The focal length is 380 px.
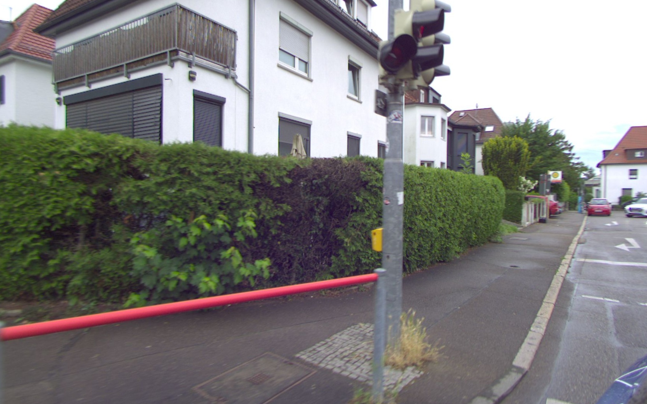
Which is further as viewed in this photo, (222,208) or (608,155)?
(608,155)

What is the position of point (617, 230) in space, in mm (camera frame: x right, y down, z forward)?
(13722, 1295, 18117)

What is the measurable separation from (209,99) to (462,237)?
6787mm

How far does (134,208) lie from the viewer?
14.4 feet

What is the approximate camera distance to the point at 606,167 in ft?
194

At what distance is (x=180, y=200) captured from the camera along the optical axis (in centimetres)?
429

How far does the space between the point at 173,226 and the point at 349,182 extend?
2411mm

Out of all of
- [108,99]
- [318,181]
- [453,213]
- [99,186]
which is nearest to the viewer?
[99,186]

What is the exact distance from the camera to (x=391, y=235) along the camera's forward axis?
20.5 ft

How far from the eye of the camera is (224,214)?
450 centimetres

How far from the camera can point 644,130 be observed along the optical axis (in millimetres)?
58749

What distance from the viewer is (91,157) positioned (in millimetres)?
4299

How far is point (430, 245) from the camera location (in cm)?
754

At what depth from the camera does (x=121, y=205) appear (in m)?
4.39

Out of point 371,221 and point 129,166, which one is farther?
point 371,221

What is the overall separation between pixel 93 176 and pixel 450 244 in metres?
6.82

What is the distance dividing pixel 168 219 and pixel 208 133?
5.29m

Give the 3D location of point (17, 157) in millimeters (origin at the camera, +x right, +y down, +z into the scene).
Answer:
(-3336, -464, 4136)

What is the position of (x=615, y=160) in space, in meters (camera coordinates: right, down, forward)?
(43.95, -6.10, 58.19)

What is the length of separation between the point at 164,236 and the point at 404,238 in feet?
12.9

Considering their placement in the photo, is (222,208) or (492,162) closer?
(222,208)

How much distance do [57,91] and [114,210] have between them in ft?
29.6

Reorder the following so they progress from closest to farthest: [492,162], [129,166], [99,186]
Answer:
1. [99,186]
2. [129,166]
3. [492,162]
